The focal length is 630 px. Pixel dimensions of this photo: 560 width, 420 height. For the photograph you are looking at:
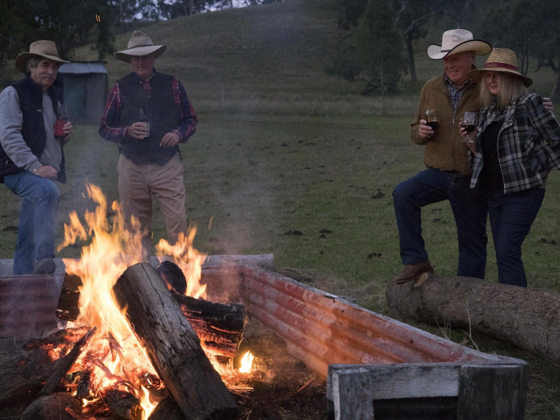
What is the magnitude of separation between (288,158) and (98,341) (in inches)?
490

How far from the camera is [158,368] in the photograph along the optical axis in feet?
12.2

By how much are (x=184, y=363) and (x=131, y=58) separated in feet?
11.1

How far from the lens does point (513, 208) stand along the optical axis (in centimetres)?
443

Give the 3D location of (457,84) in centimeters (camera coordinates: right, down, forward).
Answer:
(141, -99, 498)

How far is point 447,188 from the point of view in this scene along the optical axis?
16.4 ft

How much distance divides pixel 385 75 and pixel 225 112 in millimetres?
17796

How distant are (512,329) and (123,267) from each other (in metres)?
2.90

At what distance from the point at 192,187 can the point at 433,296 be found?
8127 mm

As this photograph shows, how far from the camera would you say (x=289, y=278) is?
17.3 feet

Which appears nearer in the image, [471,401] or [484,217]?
[471,401]

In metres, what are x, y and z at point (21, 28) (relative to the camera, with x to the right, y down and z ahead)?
(-13.25, -9.32, 32.01)

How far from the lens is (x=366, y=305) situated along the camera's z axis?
5652 millimetres

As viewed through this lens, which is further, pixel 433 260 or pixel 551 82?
pixel 551 82

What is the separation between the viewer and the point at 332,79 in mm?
59224

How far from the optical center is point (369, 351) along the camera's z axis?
3.74m

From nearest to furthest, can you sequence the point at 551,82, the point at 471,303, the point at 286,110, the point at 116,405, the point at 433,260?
the point at 116,405 < the point at 471,303 < the point at 433,260 < the point at 286,110 < the point at 551,82

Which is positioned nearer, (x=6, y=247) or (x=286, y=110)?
(x=6, y=247)

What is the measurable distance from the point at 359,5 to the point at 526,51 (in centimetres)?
2222

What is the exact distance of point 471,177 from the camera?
478 centimetres

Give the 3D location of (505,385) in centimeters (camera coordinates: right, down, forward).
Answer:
(96, 75, 269)

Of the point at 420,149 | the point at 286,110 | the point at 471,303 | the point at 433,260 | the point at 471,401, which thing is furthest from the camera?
the point at 286,110

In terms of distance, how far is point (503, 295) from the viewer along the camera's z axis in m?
4.18
